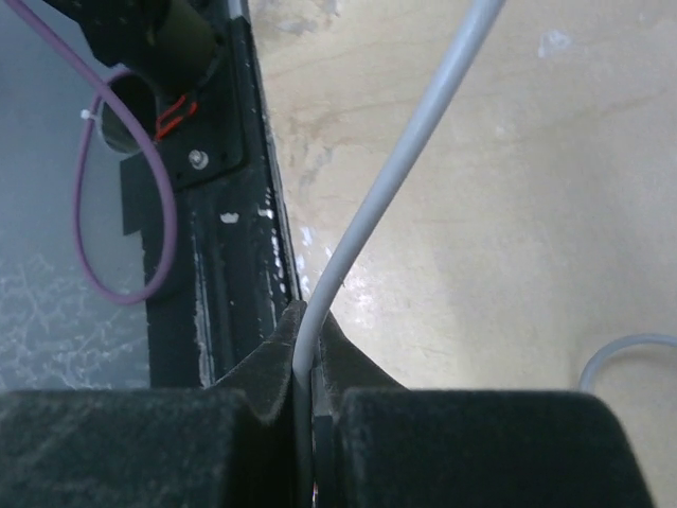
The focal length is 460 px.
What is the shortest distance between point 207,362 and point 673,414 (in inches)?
9.80

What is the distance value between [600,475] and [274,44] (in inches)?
14.28

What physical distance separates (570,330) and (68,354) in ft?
1.127

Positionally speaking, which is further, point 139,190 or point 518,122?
point 139,190

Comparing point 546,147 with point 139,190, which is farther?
point 139,190

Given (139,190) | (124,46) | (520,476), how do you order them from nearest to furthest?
1. (520,476)
2. (124,46)
3. (139,190)

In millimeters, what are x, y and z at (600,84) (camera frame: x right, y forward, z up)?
(138, 251, 90)

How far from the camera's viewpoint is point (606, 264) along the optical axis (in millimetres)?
231

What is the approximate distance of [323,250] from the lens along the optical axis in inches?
11.39

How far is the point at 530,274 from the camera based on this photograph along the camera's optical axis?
243 mm

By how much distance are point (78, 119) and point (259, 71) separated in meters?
0.180

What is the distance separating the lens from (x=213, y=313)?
0.303 m

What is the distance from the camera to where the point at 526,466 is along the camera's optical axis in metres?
0.032

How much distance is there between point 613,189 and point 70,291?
1.240 ft

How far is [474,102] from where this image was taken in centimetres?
27.5

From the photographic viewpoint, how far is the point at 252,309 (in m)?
0.294

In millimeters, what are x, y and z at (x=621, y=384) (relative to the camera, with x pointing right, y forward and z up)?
(131, 218, -60)

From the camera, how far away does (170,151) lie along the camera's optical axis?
0.340 m

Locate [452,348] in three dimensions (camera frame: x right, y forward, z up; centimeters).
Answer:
(6.1, 24.9, -5.0)

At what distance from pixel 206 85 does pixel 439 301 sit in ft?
0.758

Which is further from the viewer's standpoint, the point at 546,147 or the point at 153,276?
the point at 153,276

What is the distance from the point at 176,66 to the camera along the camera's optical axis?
31.4cm

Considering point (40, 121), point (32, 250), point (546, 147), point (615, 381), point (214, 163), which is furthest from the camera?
point (40, 121)
